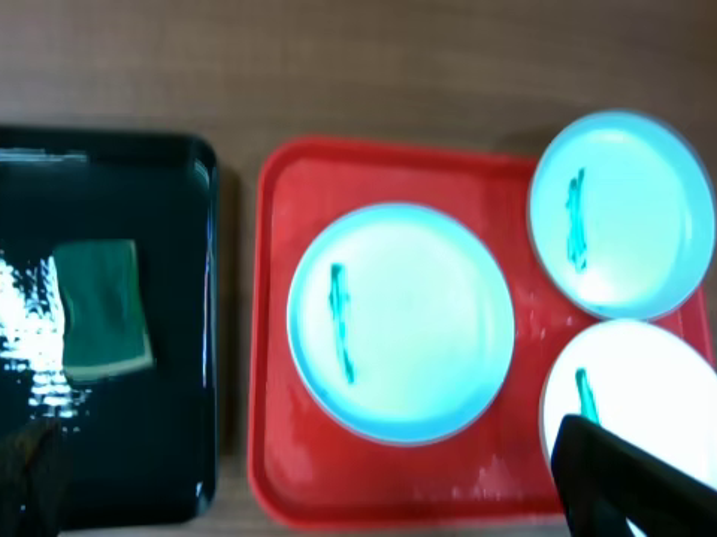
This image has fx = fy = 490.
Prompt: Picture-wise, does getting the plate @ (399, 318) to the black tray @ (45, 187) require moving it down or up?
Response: up

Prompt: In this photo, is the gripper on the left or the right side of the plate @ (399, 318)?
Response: left

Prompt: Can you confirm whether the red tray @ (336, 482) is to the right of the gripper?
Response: Yep.

